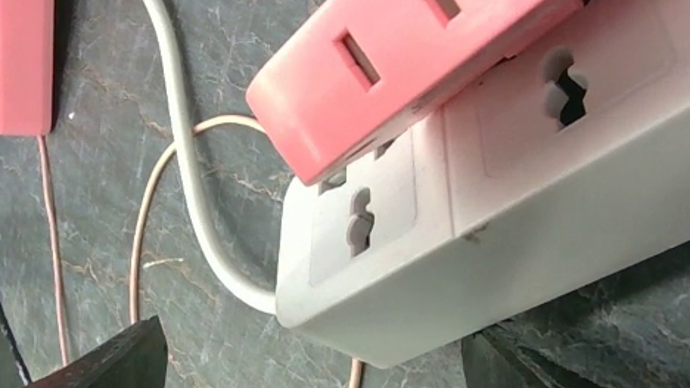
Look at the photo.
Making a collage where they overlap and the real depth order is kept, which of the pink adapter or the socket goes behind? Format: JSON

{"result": "the socket"}

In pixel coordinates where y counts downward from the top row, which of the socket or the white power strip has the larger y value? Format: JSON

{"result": "the white power strip"}

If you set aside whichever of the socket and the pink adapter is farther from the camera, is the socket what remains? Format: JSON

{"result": "no"}

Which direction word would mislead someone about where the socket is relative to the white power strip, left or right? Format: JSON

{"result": "right"}

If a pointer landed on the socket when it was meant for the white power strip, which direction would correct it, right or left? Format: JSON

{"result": "right"}

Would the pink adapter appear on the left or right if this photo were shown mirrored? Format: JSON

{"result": "left"}

